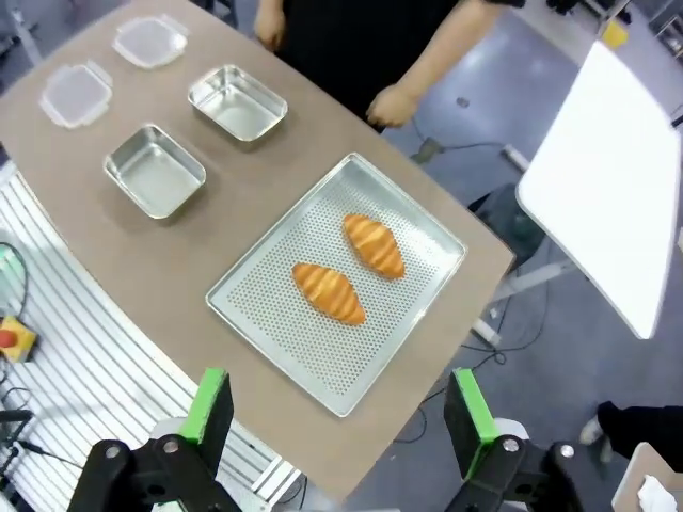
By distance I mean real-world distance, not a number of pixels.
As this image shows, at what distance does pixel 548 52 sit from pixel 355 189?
9.695 feet

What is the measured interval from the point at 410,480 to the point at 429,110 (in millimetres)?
1882

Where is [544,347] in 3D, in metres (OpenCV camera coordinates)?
(1.029, 0.424, 1.749)

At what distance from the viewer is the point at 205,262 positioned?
2.098 feet

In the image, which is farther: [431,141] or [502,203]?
[431,141]

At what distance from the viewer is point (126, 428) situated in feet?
2.106

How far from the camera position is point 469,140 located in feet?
6.610

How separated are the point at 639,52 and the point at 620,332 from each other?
2.477 metres

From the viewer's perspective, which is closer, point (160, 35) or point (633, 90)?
point (160, 35)

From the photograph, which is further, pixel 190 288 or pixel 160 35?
pixel 160 35

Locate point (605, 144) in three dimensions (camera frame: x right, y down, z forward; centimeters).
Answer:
(84.7, -38.3, 99.8)

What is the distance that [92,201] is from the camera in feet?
2.041

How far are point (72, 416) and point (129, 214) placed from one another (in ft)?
1.449

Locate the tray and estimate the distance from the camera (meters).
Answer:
[352,357], 0.646 meters

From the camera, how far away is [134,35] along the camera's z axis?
74.3 centimetres

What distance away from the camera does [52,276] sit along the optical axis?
0.685 meters

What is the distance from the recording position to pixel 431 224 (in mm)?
750

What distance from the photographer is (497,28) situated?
2473mm
